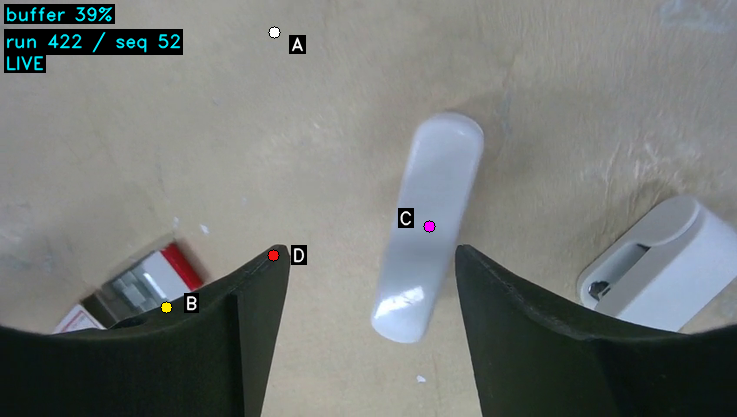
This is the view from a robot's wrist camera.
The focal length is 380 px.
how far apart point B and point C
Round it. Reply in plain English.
About 0.10 meters, straight-line.
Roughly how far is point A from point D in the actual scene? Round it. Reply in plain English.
~0.12 meters
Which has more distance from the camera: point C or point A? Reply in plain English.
Point A is the farther one.
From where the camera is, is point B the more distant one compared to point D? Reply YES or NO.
NO.
